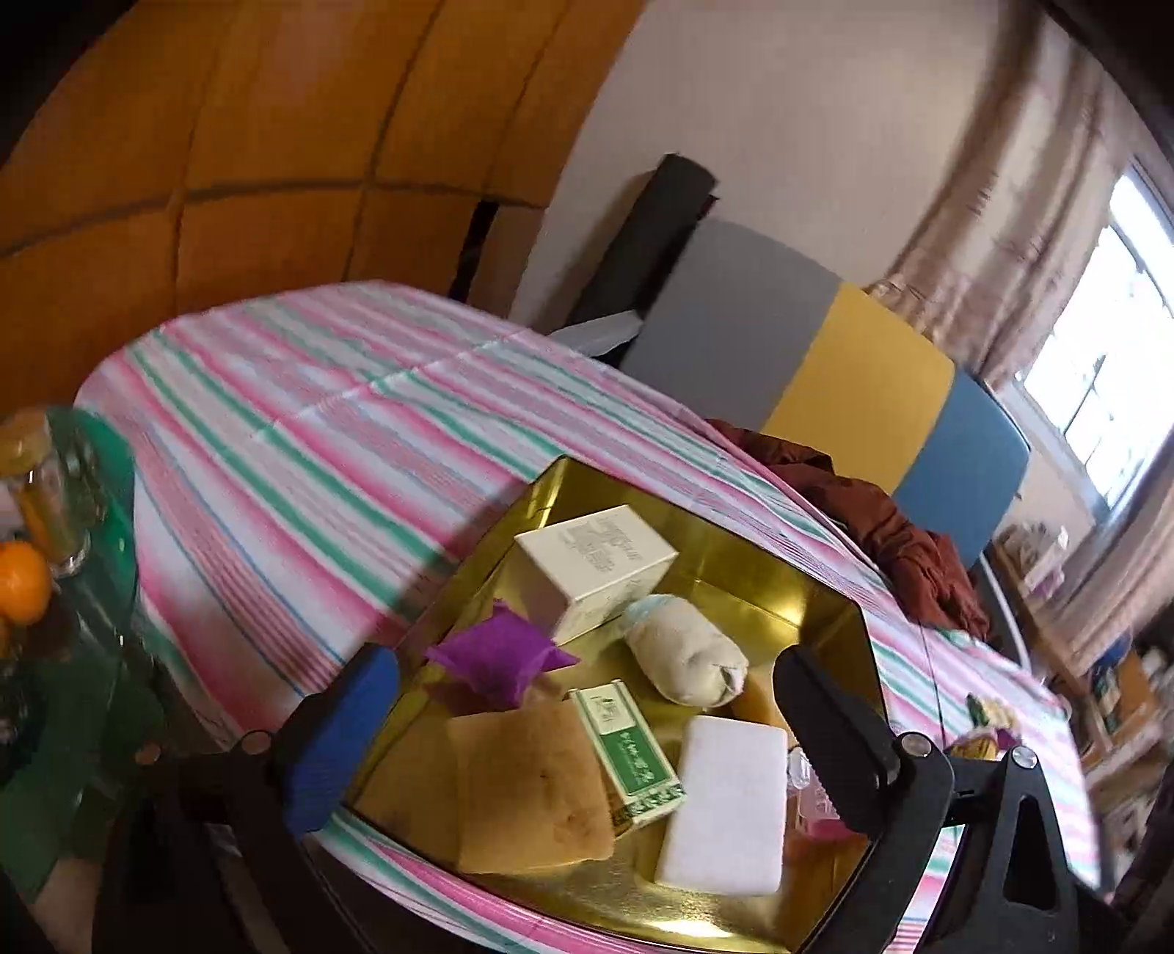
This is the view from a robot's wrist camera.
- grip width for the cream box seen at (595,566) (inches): 2.6
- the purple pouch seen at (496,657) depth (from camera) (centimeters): 20.1
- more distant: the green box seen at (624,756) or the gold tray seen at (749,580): gold tray
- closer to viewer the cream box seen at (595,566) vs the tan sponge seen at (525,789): tan sponge
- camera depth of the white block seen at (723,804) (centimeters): 17.6
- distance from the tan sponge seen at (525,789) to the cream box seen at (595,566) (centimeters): 12.9
